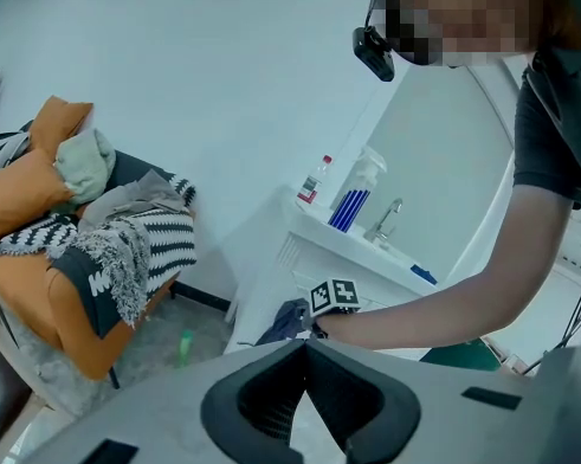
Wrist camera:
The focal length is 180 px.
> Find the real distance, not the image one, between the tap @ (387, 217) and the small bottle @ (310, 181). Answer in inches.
The distance from the tap @ (387, 217) to the small bottle @ (310, 181) is 18 in.
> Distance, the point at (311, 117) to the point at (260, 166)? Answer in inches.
The direct distance between the point at (311, 117) and the point at (260, 166) works out to 12 in.
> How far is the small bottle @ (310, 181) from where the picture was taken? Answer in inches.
From the lens, the small bottle @ (310, 181) is about 26 in away.
